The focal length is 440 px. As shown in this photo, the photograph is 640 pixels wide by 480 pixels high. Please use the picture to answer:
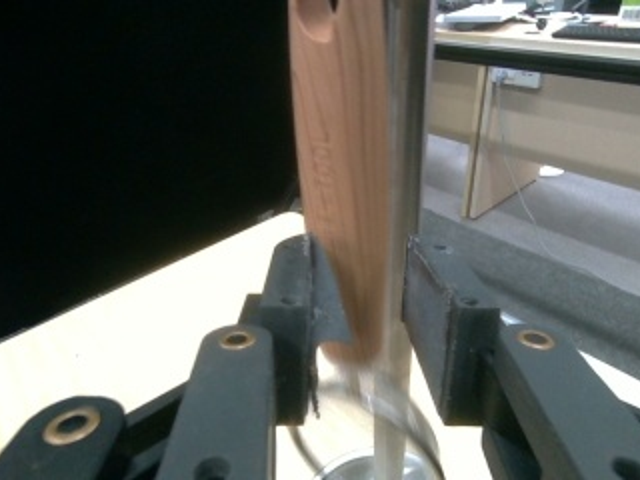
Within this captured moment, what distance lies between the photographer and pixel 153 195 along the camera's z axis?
0.78m

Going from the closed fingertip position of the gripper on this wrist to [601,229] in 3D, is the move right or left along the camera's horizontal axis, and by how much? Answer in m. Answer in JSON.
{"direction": "right", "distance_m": 1.225}

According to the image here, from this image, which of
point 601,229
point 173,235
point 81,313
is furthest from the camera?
point 601,229

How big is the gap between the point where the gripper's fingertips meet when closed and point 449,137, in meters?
1.94

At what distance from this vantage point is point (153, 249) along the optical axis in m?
0.82

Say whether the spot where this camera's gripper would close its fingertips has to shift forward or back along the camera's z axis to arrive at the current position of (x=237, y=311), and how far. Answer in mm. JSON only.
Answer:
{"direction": "forward", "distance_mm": 450}

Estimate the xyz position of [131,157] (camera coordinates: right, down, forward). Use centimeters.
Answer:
(-32.1, -14.1, 73.6)

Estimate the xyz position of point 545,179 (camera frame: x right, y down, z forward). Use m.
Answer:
(1.195, -0.324, 2.302)

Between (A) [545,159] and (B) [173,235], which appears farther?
(A) [545,159]

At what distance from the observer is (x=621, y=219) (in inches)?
76.63

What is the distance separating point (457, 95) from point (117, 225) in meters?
1.50

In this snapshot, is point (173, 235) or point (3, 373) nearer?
point (3, 373)

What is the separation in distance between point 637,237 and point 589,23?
0.89m

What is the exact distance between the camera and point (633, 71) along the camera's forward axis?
903 mm

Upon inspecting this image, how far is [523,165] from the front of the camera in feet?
6.76

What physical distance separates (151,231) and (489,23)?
1560 millimetres

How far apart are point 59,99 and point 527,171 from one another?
2016 mm

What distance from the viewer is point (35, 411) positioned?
454 mm

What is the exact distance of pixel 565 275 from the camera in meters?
1.66

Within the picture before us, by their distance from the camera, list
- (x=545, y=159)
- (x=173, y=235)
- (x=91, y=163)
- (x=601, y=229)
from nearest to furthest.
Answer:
1. (x=91, y=163)
2. (x=173, y=235)
3. (x=545, y=159)
4. (x=601, y=229)

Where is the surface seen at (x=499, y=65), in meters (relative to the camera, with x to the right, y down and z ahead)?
(0.463, -0.453, 1.119)

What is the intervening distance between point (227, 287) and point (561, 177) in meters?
2.25

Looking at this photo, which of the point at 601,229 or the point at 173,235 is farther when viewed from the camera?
the point at 601,229

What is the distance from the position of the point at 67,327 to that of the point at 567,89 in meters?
1.63

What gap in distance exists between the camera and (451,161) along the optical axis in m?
2.43

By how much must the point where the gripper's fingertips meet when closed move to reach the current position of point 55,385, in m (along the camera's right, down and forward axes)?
(-0.304, 0.155, 0.368)

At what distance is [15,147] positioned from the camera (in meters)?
0.62
